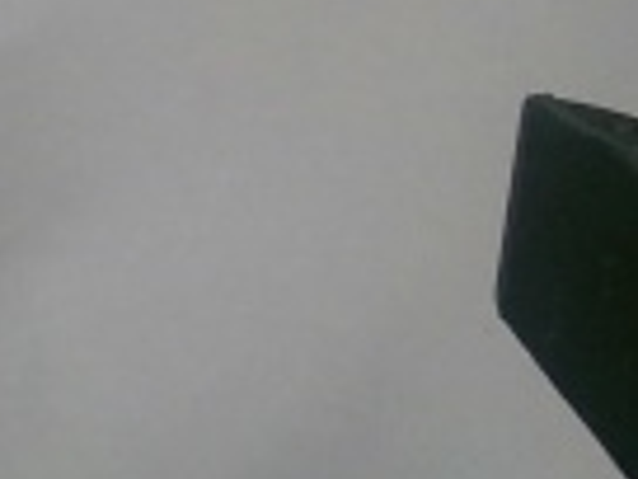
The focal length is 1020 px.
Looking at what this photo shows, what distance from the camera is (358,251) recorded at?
20.1 centimetres

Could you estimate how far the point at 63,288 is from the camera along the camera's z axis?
0.16 meters

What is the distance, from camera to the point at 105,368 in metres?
0.16

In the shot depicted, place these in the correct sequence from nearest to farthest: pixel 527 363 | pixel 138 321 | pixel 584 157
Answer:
1. pixel 584 157
2. pixel 138 321
3. pixel 527 363

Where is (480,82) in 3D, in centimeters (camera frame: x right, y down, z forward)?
(3.4, -3.5, 23.9)

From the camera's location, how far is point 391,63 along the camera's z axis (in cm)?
22.4

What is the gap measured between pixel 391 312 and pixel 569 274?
0.10 m

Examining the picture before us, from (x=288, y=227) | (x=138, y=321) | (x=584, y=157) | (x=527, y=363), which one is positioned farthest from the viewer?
(x=527, y=363)

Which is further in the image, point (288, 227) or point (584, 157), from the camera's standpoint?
point (288, 227)

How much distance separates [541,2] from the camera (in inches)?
10.30

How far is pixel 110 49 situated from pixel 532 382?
10.4cm

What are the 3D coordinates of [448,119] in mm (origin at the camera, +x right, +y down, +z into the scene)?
(26, -26, 228)

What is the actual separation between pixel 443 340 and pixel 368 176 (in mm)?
34

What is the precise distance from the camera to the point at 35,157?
16.6cm

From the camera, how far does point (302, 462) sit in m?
0.18

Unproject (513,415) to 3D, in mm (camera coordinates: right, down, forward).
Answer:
(35, 33, 209)

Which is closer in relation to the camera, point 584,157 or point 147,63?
point 584,157

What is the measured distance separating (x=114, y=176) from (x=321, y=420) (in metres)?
0.06

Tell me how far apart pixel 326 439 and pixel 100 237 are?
0.05 metres

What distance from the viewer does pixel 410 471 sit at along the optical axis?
190 mm

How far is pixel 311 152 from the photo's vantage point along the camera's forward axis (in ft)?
0.66
